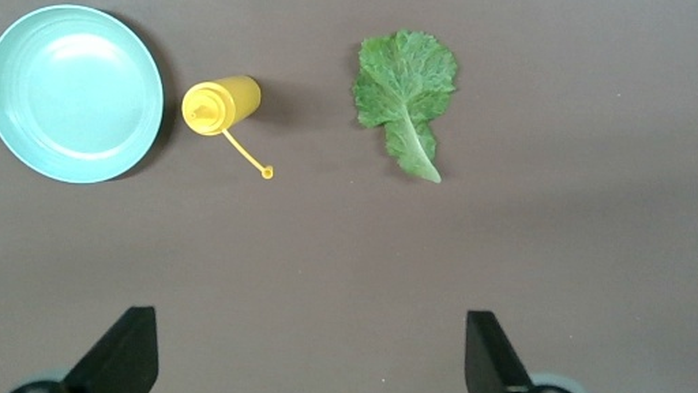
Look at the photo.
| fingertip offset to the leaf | right: 0.074 m, up: 0.059 m and forward: 0.429 m |
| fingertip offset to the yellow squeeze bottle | left: 0.101 m, up: 0.048 m and forward: 0.301 m |
